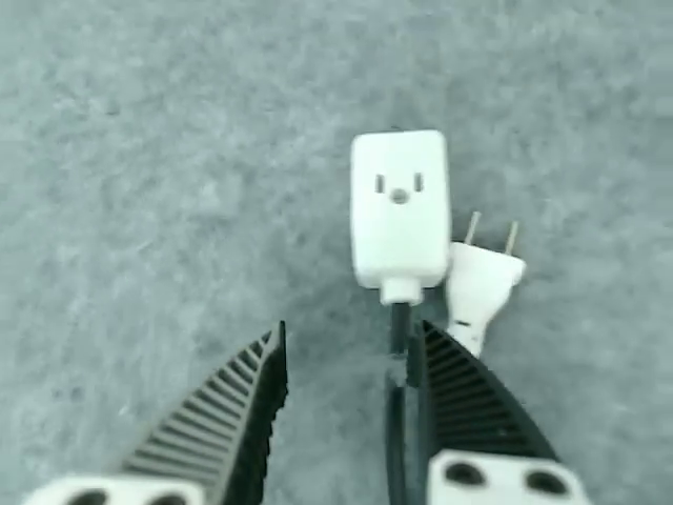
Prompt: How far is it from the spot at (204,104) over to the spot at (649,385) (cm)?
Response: 16.4 cm.

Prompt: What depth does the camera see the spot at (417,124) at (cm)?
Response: 15.3 cm.

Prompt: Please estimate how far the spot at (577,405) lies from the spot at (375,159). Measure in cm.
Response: 9.2 cm.

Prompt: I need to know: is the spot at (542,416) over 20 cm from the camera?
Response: No.

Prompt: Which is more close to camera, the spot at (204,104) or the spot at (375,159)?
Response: The spot at (375,159).

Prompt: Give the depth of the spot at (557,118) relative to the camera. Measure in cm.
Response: 14.9 cm.

